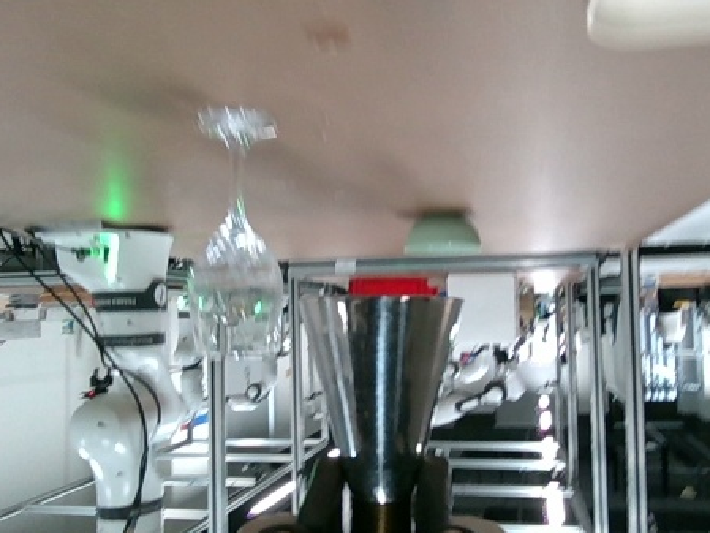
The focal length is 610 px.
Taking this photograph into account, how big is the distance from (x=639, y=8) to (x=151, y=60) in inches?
11.73

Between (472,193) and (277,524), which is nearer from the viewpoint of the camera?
(277,524)

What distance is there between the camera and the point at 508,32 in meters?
0.358

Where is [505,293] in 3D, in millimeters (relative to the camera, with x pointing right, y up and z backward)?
(599, -107, -2392)

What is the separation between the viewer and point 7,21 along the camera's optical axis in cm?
36.0

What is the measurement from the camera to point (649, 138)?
22.47 inches

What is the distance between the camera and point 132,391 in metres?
1.091

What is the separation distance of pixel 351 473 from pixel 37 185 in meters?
0.765

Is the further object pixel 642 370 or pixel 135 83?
pixel 642 370

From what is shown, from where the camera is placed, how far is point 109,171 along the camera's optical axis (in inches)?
28.00

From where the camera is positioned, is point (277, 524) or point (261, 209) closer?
point (277, 524)

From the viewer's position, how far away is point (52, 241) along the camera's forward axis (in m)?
1.124

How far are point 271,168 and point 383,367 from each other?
23.35 inches

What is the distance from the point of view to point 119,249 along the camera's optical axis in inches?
43.31

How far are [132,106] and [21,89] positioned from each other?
7.3 cm

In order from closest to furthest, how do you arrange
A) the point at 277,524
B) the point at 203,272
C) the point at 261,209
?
1. the point at 277,524
2. the point at 203,272
3. the point at 261,209

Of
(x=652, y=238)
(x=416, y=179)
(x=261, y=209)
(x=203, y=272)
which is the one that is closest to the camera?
(x=203, y=272)

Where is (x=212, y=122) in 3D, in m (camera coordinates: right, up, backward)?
(-0.117, 0.119, -0.528)

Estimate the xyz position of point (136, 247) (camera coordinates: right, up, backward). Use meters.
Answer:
(-0.378, 0.032, -1.117)

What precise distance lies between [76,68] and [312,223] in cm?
70.3

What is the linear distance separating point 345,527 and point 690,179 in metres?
0.781

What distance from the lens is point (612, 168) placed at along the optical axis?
69.9 cm

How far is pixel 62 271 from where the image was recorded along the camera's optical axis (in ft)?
3.771
